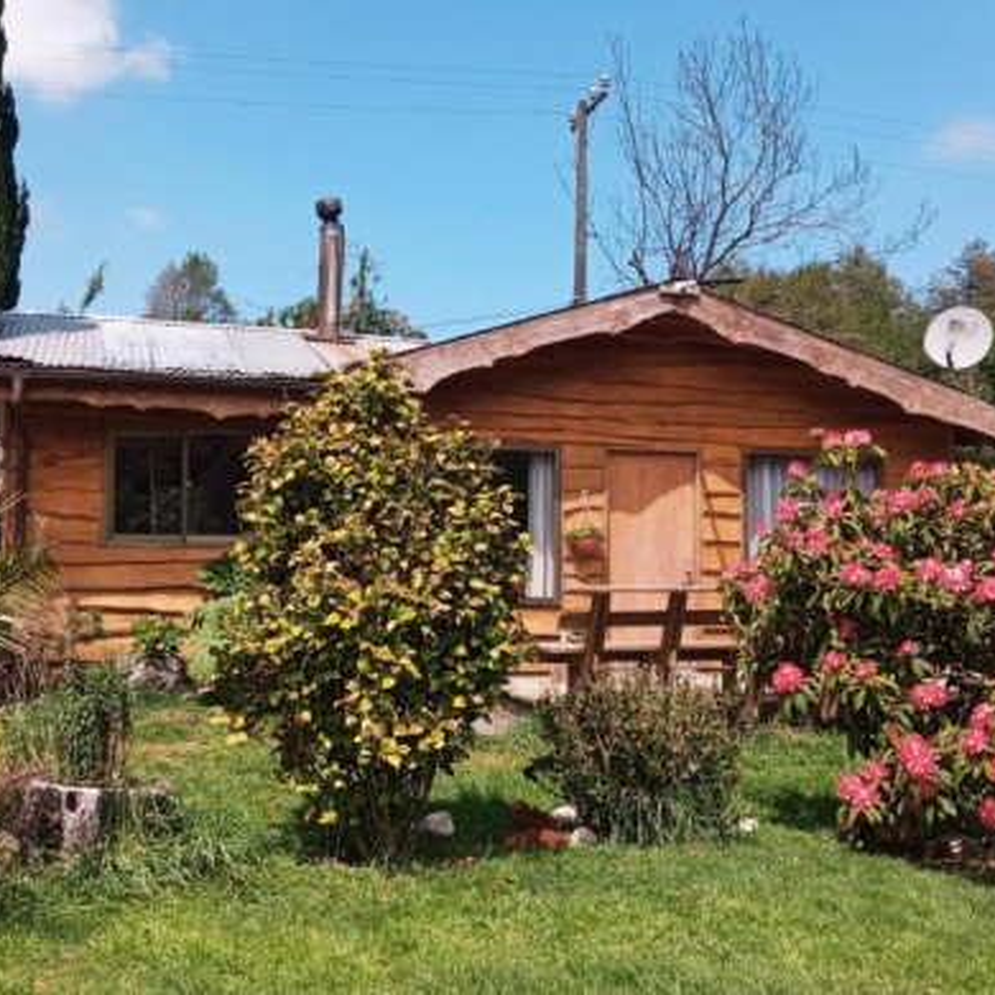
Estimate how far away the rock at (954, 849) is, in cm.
710.5
